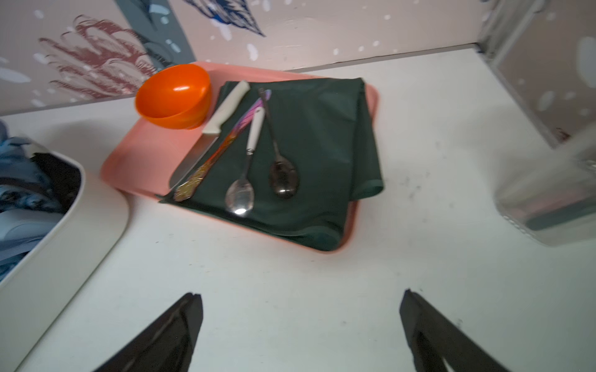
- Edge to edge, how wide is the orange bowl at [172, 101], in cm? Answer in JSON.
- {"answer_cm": 11.8}
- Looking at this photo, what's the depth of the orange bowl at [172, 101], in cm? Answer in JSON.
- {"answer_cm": 33.7}
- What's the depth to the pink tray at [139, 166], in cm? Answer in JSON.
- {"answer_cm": 32.2}
